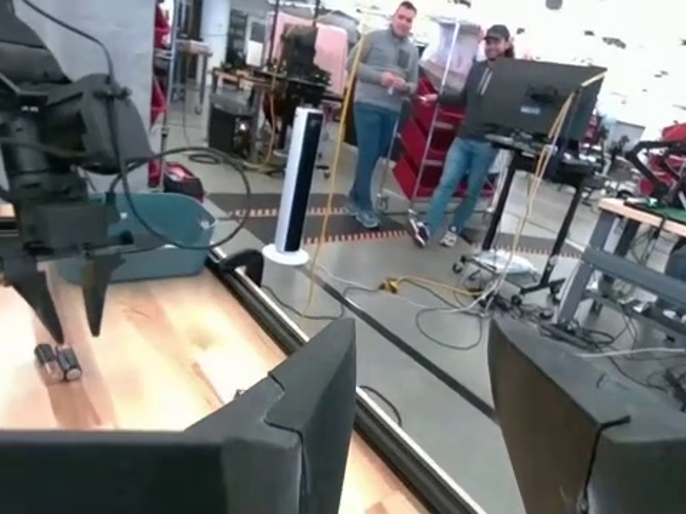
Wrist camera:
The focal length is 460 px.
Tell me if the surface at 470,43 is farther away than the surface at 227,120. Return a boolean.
false

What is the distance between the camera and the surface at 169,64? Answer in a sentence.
The surface at 169,64 sits 2.40 m from the camera.

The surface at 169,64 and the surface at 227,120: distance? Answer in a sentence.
The 3D distance between the surface at 169,64 and the surface at 227,120 comes to 2.65 m.

